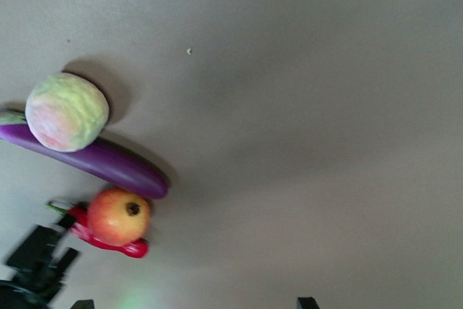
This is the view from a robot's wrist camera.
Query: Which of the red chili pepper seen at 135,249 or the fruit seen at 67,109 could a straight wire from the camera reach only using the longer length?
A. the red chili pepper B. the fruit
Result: A
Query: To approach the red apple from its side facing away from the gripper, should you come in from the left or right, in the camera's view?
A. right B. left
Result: B
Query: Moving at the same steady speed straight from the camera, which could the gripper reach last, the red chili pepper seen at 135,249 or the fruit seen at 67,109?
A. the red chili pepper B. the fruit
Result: A
